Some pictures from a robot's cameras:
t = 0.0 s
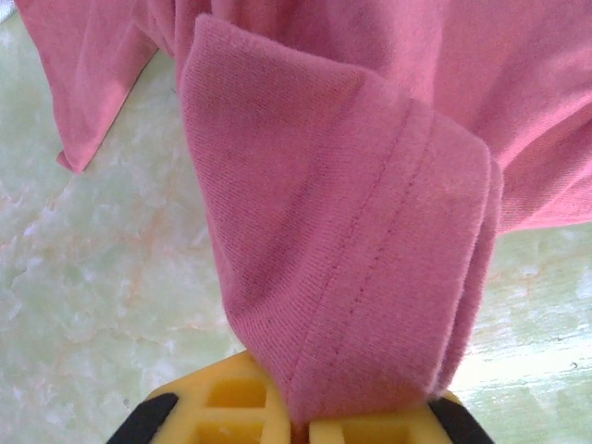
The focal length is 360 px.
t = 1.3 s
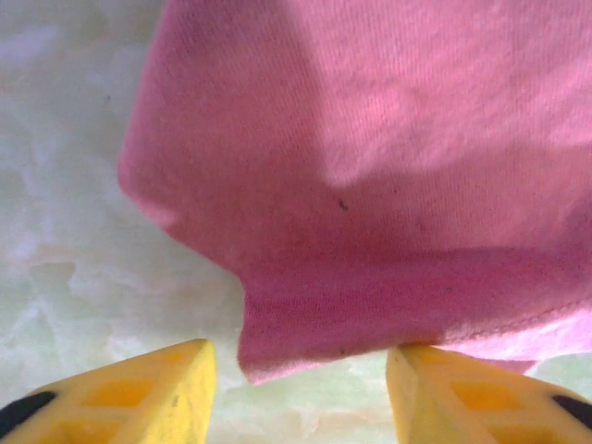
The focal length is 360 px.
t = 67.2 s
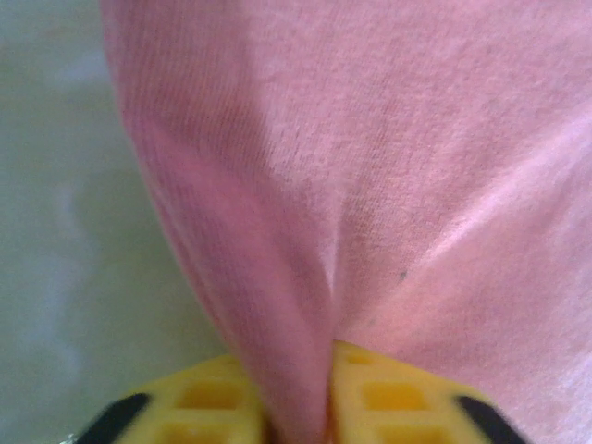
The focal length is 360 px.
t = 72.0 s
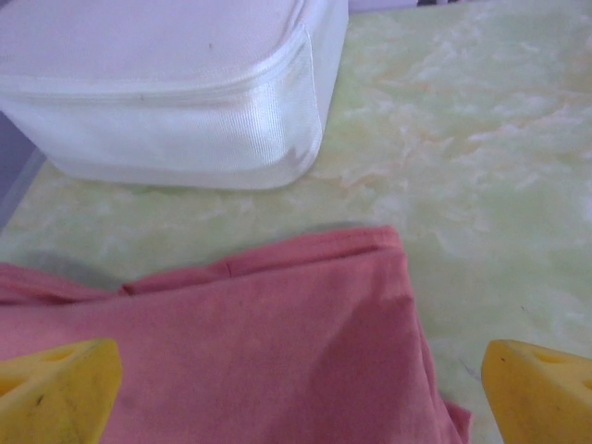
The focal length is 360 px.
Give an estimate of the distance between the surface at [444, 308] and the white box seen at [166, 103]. 18.2 centimeters
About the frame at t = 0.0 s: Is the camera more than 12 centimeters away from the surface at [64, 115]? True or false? true
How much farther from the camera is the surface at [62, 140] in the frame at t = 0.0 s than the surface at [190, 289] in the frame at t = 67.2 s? 16.7 centimeters
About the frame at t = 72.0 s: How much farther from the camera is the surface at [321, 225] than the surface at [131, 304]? 5.9 centimeters
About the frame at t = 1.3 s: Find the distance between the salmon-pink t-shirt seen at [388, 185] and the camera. 9.5 centimeters
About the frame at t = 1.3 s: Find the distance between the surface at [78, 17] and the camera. 9.5 centimeters
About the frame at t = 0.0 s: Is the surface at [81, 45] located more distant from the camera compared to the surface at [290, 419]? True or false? true
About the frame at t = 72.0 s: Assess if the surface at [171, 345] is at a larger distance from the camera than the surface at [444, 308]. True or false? false
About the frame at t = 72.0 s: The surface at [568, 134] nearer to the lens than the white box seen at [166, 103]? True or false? false
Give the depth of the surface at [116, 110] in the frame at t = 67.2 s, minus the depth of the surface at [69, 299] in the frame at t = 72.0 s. -12.1 centimeters
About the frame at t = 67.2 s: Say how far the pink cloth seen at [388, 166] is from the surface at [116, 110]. 6.4 centimeters
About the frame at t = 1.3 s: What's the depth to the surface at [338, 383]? 11.3 centimeters
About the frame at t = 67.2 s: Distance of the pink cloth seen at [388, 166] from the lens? 9.3 centimeters
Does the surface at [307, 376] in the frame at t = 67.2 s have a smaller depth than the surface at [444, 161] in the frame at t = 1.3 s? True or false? true
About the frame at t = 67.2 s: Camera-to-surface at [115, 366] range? 7.9 centimeters
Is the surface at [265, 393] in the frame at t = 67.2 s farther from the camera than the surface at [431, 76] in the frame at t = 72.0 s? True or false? false
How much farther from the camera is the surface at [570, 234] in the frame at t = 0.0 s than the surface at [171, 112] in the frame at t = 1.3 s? 7.2 centimeters
